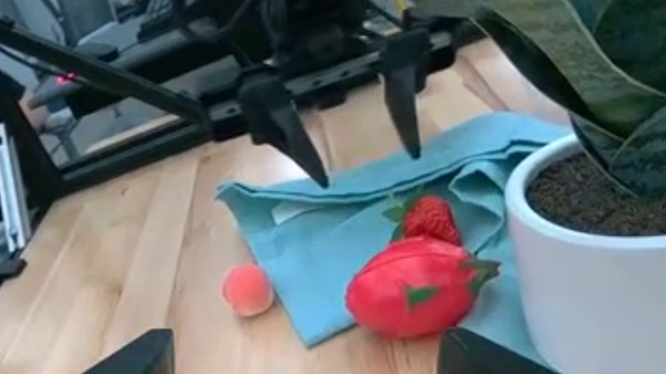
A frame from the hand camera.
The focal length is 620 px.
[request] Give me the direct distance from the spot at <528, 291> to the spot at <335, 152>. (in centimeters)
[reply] 32.7 centimeters
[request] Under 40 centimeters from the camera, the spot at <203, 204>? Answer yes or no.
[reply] No
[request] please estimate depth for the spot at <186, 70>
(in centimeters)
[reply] 104.6 centimeters
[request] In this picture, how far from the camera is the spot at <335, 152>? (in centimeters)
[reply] 57.4 centimeters
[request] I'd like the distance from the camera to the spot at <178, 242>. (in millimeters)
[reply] 515 millimeters
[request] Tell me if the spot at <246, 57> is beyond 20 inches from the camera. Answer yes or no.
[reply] Yes
